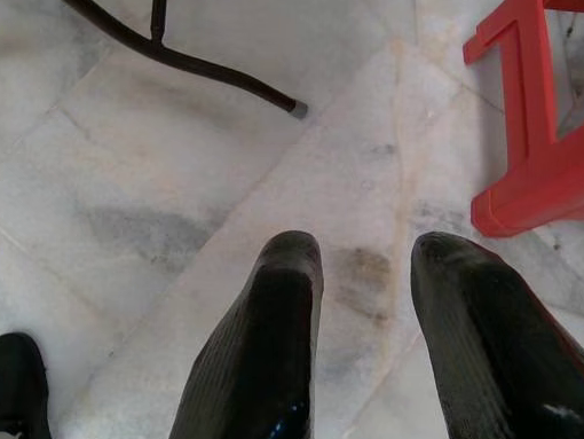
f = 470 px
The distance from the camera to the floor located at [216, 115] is 73.6 centimetres.
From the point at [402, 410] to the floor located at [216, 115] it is 52.4 centimetres.
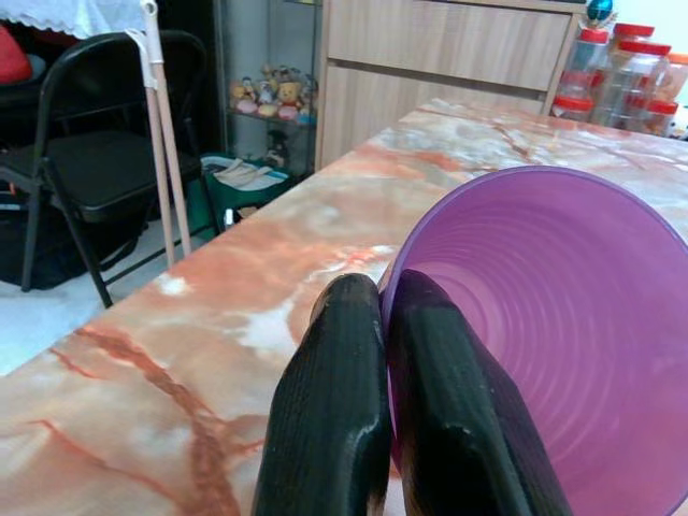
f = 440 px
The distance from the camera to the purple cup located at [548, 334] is 13.9 centimetres.
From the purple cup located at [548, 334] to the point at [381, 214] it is 22.9 centimetres.
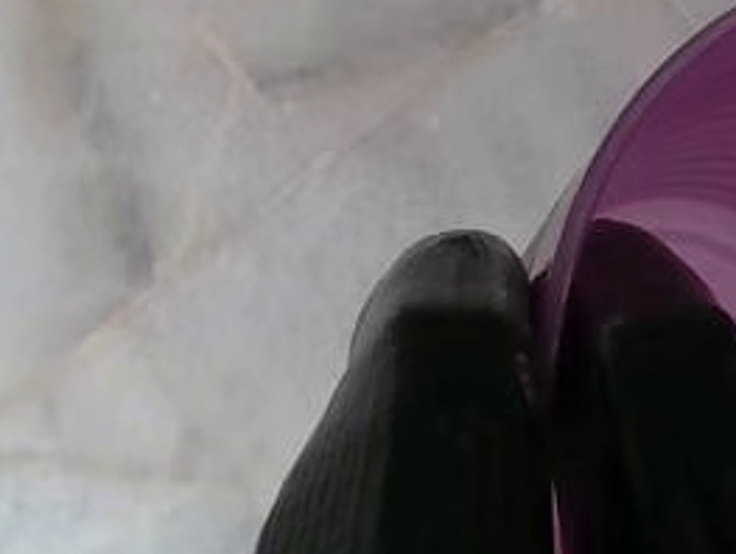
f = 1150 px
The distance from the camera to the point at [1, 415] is 73.2 centimetres.
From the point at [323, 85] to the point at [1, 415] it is 29.0 centimetres.
